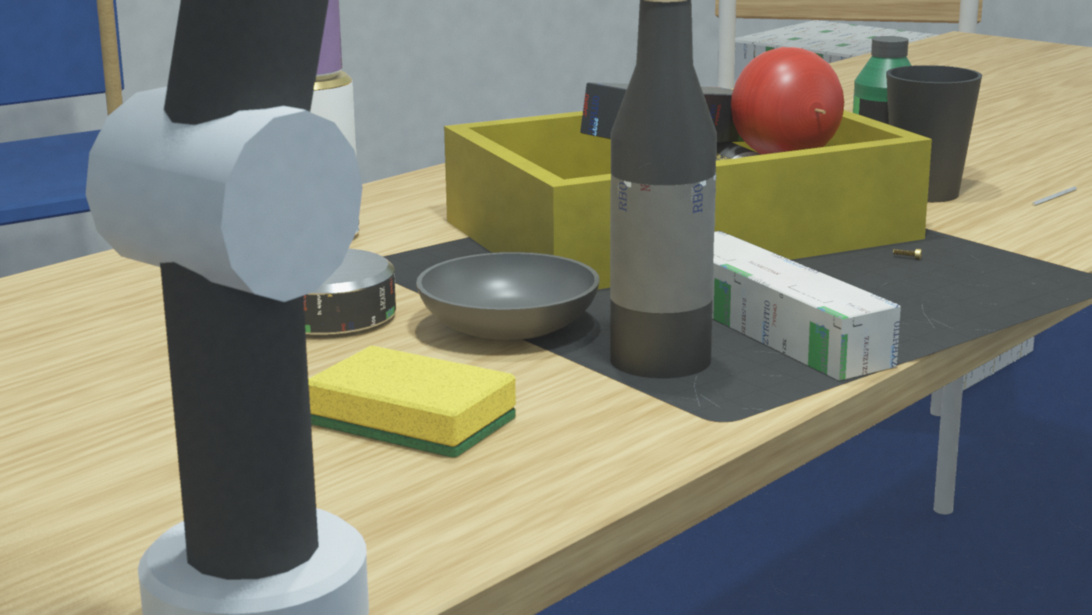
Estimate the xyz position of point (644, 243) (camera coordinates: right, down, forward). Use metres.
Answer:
(0.056, -0.036, 0.914)

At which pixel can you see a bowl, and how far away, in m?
[508,289], 1.061 m

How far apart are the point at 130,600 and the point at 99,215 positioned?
7.16 inches

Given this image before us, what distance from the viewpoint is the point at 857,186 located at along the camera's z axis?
1.157 meters

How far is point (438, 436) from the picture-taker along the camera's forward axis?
83.7cm

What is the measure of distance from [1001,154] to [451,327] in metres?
0.654

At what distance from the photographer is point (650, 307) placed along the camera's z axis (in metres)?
0.925

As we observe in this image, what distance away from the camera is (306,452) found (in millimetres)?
649

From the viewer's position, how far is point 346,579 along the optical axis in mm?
652

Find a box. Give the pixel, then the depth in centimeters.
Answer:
(803, 311), 94.9 centimeters

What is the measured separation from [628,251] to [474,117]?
3216mm

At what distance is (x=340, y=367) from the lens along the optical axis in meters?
0.890

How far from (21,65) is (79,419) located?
199.3cm

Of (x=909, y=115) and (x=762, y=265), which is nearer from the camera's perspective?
(x=762, y=265)

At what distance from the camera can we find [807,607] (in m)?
2.163

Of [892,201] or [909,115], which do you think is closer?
[892,201]

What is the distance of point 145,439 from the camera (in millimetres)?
865

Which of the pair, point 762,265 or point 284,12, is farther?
point 762,265

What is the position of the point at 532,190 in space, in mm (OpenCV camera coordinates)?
(-9, -79, 1089)
